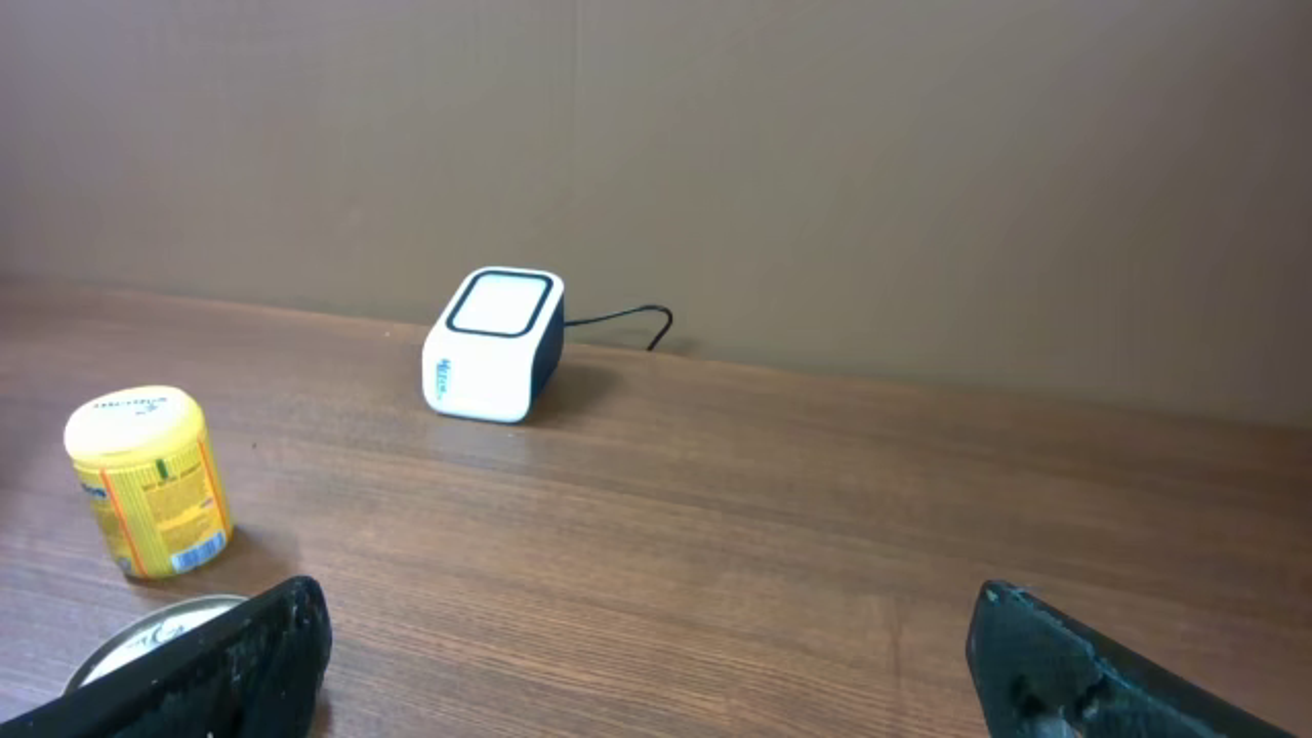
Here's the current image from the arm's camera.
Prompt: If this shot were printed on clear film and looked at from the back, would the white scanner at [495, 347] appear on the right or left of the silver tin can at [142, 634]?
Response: left

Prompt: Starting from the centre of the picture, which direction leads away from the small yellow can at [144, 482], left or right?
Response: right

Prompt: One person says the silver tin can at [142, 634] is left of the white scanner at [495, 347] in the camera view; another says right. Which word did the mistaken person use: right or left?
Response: right

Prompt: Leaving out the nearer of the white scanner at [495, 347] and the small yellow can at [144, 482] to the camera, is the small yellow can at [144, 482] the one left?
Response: no

